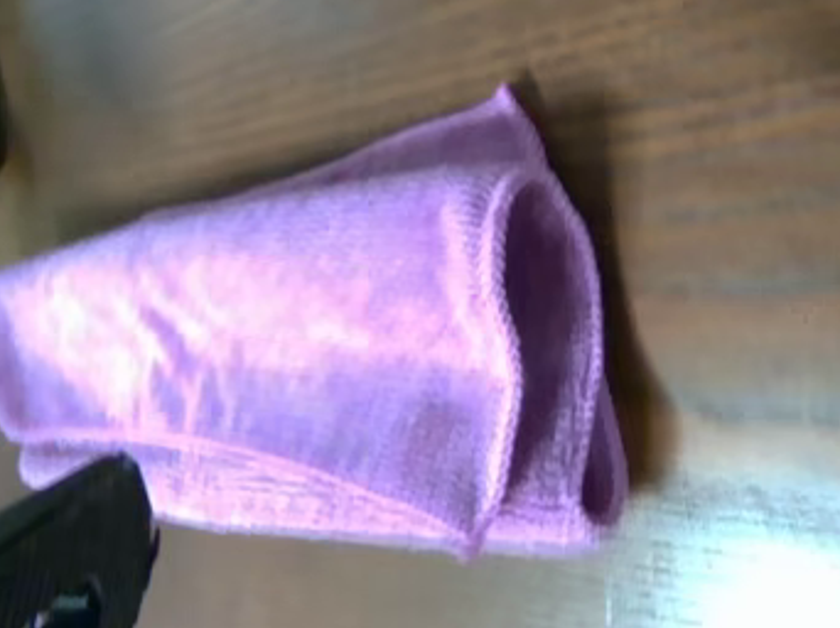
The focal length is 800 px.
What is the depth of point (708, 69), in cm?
16.6
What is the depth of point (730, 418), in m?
0.164
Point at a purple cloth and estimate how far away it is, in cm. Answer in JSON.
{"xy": [320, 337], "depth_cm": 21.5}
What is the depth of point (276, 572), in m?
0.265
